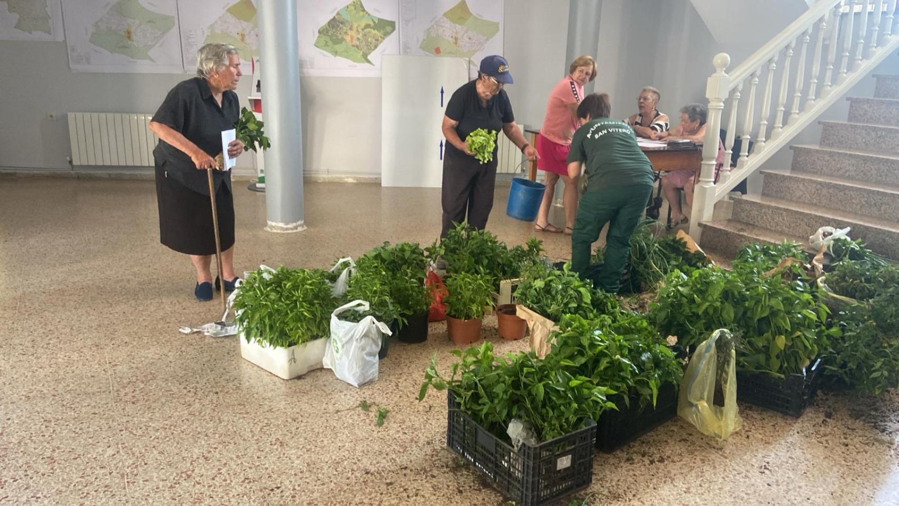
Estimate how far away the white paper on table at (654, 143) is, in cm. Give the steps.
Edges: (636, 141), (667, 145)
Actual size ≈ 25.7 cm
Apparent size = √((667 − 636)² + (145 − 141)²) = 31 px
Focal length ≈ 680 px
Distance = focal length × actual size / apparent size = 680 × 25.7 / 31 = 563.7 cm
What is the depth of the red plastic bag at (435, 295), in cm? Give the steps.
Edges: (435, 270), (439, 321)
Actual size ≈ 30.0 cm
Apparent size = √((439 − 435)² + (321 − 270)²) = 51 px
Distance = focal length × actual size / apparent size = 680 × 30.0 / 51 = 400.0 cm
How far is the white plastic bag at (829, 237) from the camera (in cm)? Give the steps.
Edges: (808, 243), (850, 227)
Actual size ≈ 29.3 cm
Apparent size = √((850 − 808)² + (243 − 227)²) = 45 px
Distance = focal length × actual size / apparent size = 680 × 29.3 / 45 = 442.8 cm
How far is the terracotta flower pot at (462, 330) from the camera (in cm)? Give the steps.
Edges: (447, 330), (481, 330)
Actual size ≈ 19.3 cm
Apparent size = 481 − 447 = 34 px
Distance = focal length × actual size / apparent size = 680 × 19.3 / 34 = 386.0 cm
